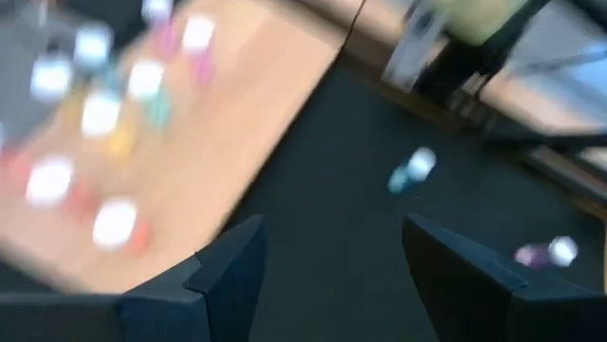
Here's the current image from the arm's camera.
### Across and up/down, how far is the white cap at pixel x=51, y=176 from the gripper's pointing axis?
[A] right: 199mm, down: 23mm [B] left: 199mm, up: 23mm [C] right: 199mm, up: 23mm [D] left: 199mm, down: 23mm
[D] left: 199mm, down: 23mm

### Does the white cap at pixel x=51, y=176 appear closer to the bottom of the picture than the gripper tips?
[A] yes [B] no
[B] no

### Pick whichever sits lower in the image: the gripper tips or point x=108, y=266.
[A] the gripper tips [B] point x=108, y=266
[B] point x=108, y=266

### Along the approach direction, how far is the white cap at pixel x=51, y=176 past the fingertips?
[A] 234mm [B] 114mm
[B] 114mm

